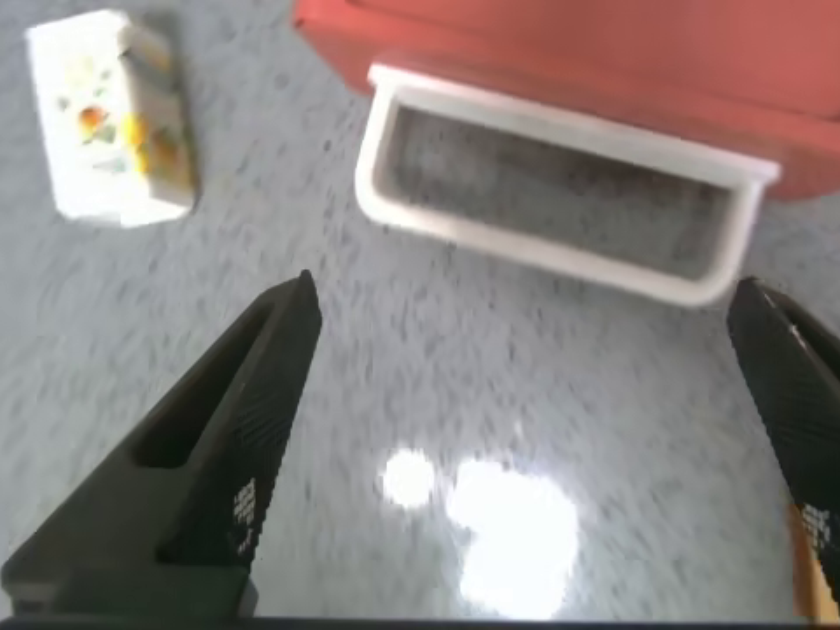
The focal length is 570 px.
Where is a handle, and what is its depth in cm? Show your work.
Position in the image: (735, 172)
Edge pixels: (362, 141), (747, 239)
Size in the image = √((747 − 362)² + (239 − 141)²) = 397 px
Physical size ≈ 14.9 cm
Depth = focal length × physical size / size in the image = 570 × 14.9 / 397 = 21.4 cm
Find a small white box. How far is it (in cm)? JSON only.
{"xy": [102, 60], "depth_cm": 23.2}
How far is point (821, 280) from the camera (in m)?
0.247
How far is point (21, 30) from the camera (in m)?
0.279
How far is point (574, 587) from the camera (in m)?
0.262
